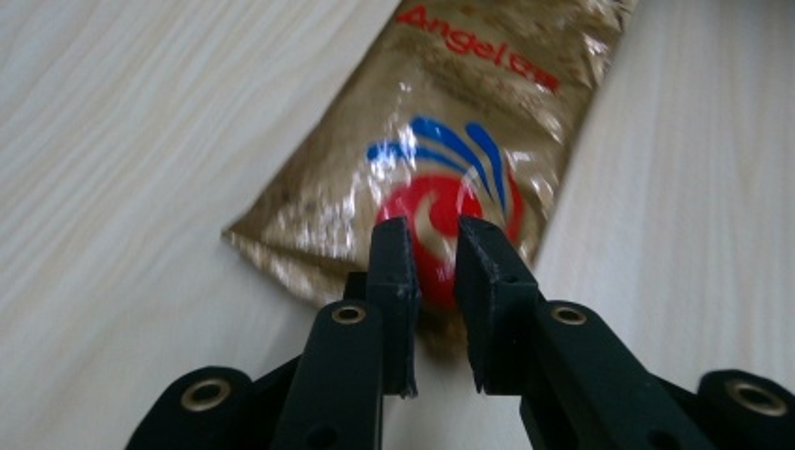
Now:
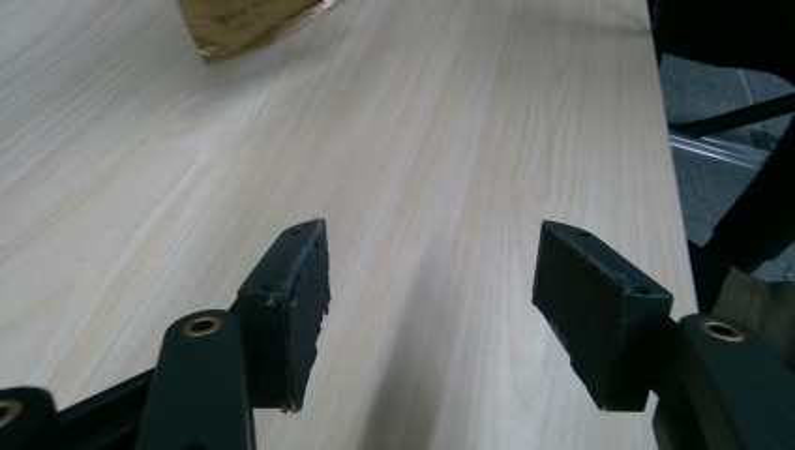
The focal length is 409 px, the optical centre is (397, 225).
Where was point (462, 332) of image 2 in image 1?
out of view
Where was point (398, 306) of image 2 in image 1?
out of view
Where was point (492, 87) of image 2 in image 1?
[646, 206]
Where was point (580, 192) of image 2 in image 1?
out of view
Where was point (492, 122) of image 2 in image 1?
[651, 286]
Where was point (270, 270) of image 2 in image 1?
on the gripper
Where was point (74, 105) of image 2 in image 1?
[5, 254]
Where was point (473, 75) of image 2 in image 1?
[617, 182]
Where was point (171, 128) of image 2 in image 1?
[154, 303]
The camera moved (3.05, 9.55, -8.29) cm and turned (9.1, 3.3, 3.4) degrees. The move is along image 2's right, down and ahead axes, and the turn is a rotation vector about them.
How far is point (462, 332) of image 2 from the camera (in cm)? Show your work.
Match in image 1: out of view, so can't triangulate
Depth by eye ≈ 15.4 cm
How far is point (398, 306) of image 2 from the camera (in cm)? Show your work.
Match in image 1: out of view, so can't triangulate
Depth by eye ≈ 15.8 cm
